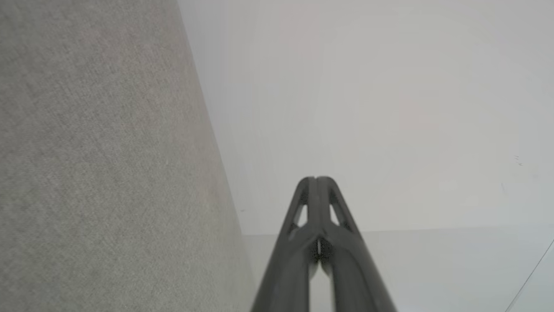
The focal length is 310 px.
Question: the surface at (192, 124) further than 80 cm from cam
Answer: No.

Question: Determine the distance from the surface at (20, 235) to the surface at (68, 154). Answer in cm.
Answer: 4.8 cm.

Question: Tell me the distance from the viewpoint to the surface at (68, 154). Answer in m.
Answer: 0.188 m.

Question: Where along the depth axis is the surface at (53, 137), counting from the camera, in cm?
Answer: 17.8 cm.

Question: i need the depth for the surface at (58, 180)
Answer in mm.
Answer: 181 mm.

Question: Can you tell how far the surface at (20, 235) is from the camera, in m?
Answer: 0.160 m.

